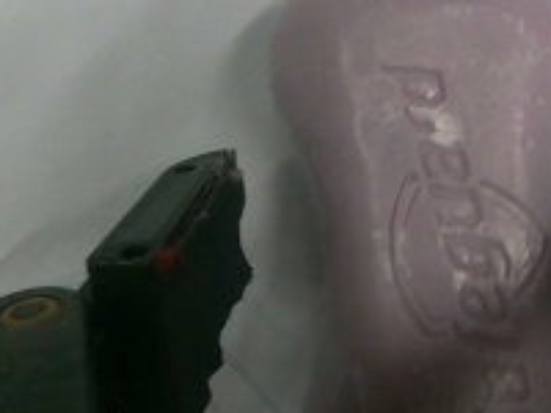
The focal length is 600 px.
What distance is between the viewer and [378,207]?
0.073 meters

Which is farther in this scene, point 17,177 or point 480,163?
point 17,177

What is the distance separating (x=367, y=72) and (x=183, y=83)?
4.8cm

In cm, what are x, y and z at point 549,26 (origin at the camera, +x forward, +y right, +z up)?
(7.4, 3.6, 2.4)

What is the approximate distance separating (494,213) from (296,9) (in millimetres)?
38

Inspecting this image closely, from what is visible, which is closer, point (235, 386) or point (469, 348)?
point (469, 348)

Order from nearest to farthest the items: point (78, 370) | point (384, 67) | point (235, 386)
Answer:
1. point (78, 370)
2. point (384, 67)
3. point (235, 386)

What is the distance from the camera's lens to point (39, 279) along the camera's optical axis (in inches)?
4.88

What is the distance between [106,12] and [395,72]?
0.219 ft

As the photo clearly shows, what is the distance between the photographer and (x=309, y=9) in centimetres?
8.2

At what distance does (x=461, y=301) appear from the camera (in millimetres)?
71

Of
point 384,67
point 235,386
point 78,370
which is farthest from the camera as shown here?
point 235,386

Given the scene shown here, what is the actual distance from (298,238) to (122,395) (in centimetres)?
5.1

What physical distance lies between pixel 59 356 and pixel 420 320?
0.040 m

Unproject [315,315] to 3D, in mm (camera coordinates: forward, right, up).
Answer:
(117, 8, -21)

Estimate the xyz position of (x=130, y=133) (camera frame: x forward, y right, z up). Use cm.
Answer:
(12.1, -2.8, 1.5)

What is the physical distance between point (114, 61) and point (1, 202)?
3.5 centimetres

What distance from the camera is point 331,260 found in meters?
0.078

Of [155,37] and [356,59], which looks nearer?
[356,59]

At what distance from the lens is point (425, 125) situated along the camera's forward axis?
7.3 cm

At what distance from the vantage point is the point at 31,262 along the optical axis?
12.4cm

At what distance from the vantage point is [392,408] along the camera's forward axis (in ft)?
0.241

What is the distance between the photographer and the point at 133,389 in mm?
75
